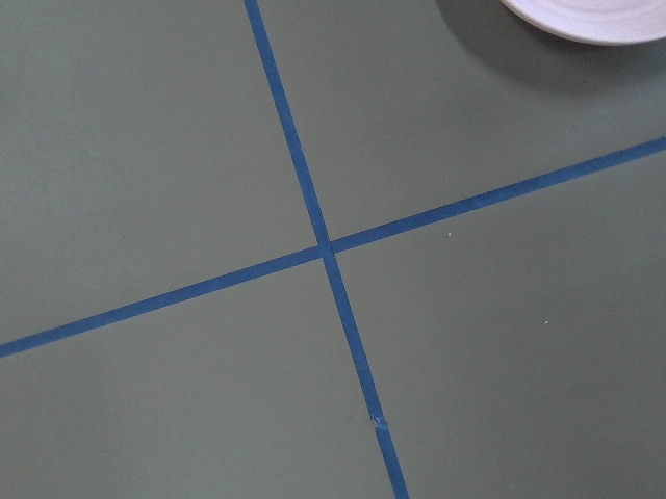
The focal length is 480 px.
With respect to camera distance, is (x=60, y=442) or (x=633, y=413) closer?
(x=633, y=413)

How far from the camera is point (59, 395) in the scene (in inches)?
15.06

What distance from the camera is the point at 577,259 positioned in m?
0.360

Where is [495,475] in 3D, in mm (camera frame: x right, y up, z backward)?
(121, -166, -357)

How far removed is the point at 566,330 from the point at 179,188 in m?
0.316

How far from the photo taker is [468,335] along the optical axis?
1.192ft

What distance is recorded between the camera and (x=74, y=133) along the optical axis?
392mm

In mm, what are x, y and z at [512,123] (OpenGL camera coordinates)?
(137, 98, -368)

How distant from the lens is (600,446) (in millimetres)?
353

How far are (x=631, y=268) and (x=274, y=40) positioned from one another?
32.5cm

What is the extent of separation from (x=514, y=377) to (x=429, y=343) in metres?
0.067

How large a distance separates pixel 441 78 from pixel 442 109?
2.5cm

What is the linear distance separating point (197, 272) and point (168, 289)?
27 millimetres

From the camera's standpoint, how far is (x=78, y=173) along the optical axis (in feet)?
1.280

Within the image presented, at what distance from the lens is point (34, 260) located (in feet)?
1.277

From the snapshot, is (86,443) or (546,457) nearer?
(546,457)

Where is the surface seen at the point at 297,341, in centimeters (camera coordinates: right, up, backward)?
(-2.8, -6.9, -37.2)

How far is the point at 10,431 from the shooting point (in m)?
0.384

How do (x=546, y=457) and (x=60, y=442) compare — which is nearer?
(x=546, y=457)

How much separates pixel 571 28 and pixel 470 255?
17.8cm

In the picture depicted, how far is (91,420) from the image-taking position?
380 mm
